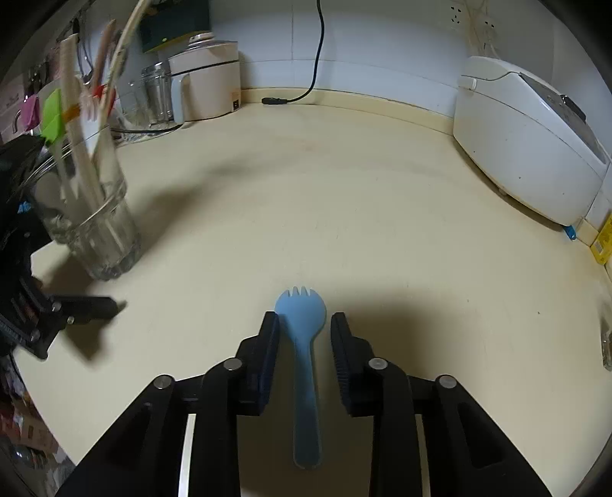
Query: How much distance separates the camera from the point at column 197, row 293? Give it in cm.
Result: Approximately 14.3 cm.
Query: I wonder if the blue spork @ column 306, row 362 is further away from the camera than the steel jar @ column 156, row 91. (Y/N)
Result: N
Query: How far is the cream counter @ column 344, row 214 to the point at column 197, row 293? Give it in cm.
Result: About 13.4 cm apart.
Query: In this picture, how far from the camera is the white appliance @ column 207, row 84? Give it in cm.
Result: That's 36.6 cm.
